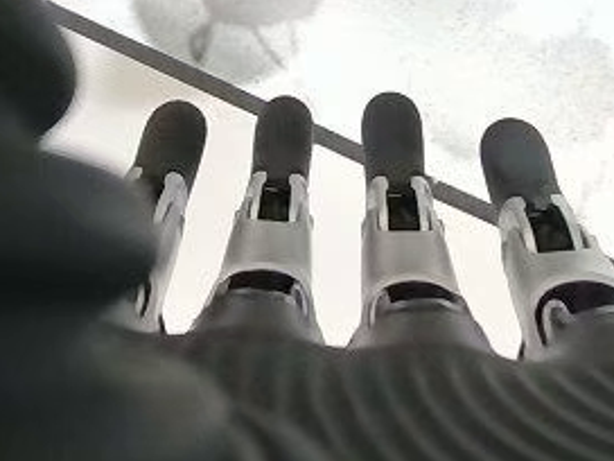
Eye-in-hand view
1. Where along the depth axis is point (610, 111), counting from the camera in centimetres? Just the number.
56.4
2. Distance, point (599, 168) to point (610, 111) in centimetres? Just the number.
5.1
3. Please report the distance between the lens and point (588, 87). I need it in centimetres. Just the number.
55.9
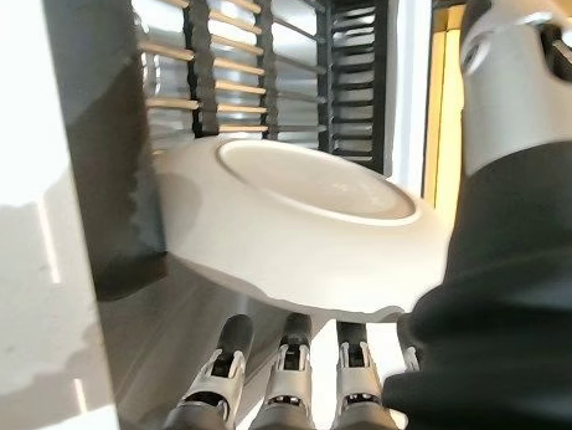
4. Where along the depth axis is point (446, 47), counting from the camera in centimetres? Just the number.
48.8
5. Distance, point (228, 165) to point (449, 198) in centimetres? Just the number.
44.9
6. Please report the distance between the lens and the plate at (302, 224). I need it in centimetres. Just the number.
12.7
